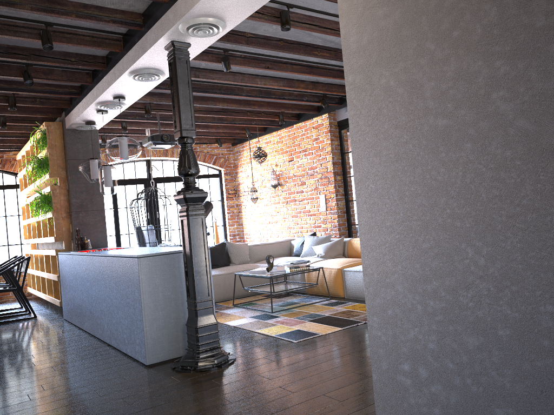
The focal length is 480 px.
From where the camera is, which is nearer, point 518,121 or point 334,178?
point 518,121

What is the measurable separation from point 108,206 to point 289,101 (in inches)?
1633

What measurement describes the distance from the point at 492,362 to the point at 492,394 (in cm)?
11

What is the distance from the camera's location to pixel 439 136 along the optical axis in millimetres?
1647

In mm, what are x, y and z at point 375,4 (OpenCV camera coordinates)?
(377, -791, 1841)

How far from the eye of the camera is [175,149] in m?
9.46

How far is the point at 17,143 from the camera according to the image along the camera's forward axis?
7.83 metres

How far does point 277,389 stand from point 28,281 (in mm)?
7067

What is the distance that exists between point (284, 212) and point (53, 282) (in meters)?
3.86

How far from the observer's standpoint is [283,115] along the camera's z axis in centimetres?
775

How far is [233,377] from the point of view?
10.4 ft

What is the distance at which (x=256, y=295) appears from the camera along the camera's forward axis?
6.56m

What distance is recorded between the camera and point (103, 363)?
3.79m

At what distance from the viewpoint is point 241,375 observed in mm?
3189

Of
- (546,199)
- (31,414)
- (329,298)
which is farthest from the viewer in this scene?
(329,298)

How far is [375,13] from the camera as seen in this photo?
1.84m

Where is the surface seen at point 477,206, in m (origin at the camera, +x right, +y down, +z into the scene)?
(0.65, -0.01, 1.54)

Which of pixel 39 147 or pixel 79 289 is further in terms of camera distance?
pixel 39 147

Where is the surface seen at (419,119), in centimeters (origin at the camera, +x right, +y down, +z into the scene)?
(51, -33, 171)

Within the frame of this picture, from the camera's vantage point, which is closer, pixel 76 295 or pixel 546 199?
pixel 546 199

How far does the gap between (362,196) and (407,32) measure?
64 centimetres

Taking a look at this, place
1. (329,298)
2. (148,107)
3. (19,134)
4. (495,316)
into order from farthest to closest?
(19,134)
(148,107)
(329,298)
(495,316)

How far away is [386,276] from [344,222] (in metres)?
5.63
